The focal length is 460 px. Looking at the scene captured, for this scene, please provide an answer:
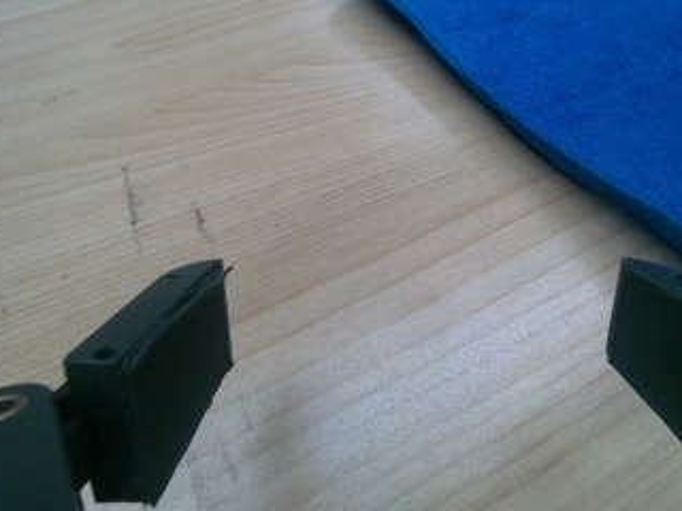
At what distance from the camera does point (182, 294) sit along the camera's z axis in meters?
0.08

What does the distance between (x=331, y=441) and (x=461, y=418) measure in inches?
1.36

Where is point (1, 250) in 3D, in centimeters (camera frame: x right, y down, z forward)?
(-11.3, -0.2, 16.0)

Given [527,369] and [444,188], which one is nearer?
[527,369]

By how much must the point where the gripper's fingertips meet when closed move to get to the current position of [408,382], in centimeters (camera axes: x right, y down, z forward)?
(0.2, 2.7, 1.3)

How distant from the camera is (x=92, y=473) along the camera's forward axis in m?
0.07

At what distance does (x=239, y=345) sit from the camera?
136 mm

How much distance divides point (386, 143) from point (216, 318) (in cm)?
10.8

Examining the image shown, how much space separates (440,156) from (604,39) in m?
0.10

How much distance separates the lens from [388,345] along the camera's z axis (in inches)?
5.19

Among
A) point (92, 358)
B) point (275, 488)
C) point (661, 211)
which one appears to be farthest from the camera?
point (661, 211)

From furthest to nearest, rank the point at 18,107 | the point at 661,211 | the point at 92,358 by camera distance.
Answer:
the point at 18,107, the point at 661,211, the point at 92,358

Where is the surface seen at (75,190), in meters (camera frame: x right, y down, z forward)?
(-0.095, -0.024, 0.172)

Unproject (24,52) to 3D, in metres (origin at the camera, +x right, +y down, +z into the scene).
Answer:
(-0.145, -0.094, 0.220)

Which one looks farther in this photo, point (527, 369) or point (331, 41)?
point (331, 41)

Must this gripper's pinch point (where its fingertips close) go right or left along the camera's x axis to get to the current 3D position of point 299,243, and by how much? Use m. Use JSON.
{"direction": "left", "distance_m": 0.030}

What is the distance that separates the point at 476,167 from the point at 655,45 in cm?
10.8

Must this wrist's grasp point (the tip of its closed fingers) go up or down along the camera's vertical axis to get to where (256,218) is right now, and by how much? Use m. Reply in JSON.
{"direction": "up", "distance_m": 0.020}

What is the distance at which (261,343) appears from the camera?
0.444 feet

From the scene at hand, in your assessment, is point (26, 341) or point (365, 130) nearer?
point (26, 341)

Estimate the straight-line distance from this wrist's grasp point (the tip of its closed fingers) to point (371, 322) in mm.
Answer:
27

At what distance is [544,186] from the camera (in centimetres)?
15.8

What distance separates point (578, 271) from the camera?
0.14m

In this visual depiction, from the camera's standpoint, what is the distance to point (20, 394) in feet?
0.21

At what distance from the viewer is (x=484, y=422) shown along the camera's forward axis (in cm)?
11.8

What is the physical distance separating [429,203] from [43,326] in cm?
12.7

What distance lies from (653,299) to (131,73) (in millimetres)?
214
